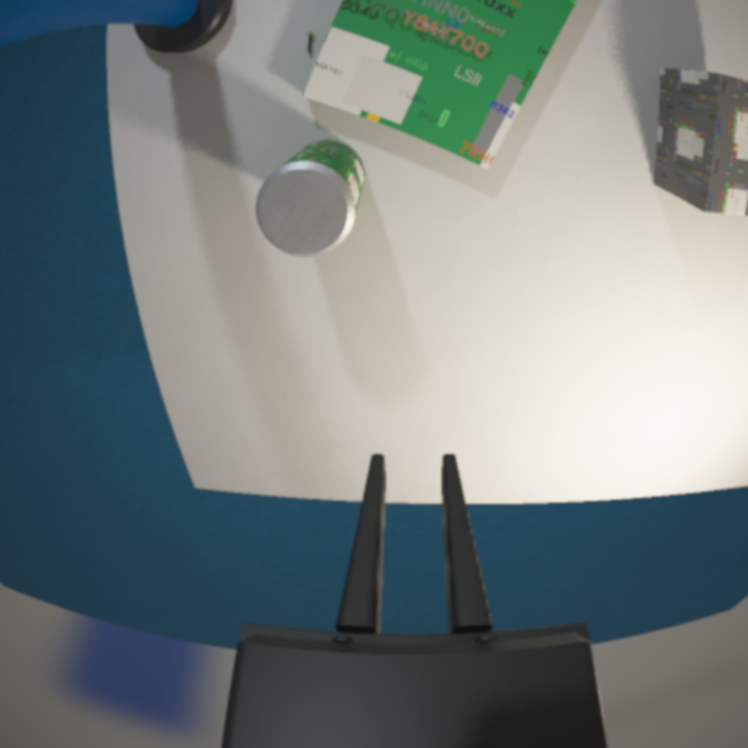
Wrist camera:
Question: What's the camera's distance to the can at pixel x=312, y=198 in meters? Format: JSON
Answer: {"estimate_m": 0.257}

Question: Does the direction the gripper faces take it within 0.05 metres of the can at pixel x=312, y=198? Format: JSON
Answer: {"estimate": false}

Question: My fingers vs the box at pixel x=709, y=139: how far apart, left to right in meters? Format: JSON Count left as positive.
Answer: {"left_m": -0.237}

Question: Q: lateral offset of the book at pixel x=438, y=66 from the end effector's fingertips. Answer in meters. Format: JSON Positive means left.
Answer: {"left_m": -0.020}

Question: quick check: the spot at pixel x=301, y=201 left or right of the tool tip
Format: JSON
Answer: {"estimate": "left"}

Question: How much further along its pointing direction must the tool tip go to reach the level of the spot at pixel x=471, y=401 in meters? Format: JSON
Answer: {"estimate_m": 0.289}

